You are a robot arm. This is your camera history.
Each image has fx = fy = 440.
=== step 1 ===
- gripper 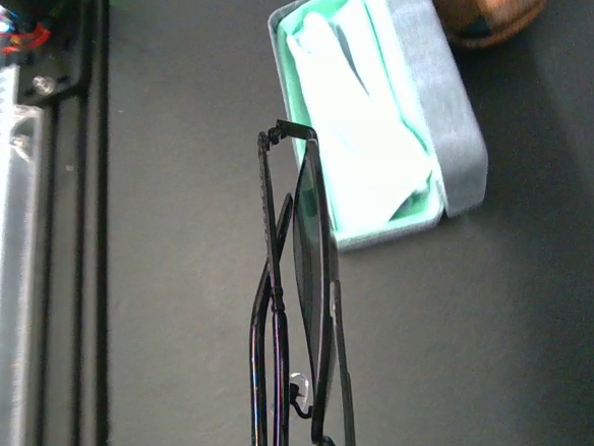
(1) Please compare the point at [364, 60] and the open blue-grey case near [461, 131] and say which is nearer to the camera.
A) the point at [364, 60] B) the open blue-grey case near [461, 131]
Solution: B
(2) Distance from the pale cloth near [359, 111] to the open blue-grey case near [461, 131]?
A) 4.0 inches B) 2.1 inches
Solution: A
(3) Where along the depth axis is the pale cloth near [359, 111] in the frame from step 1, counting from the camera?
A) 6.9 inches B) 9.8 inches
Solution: B
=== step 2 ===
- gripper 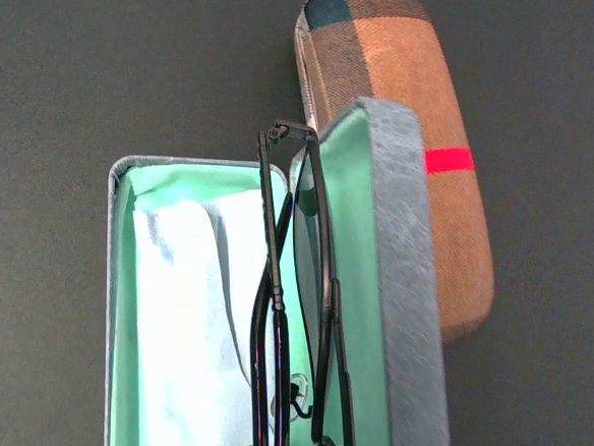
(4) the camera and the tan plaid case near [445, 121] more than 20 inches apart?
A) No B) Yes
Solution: A
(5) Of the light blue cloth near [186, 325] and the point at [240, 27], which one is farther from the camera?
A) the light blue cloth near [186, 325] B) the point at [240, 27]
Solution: B
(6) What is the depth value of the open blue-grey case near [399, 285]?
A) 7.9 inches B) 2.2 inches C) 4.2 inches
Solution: C
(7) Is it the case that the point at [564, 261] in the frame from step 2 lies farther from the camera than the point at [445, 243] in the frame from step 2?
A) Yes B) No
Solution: A
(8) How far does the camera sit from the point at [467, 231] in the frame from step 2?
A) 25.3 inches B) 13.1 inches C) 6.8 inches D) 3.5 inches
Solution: C
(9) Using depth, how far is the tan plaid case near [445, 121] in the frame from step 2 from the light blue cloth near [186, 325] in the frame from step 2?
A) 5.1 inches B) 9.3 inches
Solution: A
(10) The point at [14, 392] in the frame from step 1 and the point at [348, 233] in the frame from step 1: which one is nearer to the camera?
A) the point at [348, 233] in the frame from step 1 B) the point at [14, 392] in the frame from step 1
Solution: A
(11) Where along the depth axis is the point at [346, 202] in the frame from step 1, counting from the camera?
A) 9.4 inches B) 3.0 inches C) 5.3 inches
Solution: A
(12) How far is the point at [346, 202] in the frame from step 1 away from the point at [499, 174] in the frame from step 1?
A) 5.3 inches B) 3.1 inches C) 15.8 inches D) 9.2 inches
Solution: B
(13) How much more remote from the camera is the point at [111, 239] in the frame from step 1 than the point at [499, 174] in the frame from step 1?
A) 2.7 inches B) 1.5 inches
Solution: A
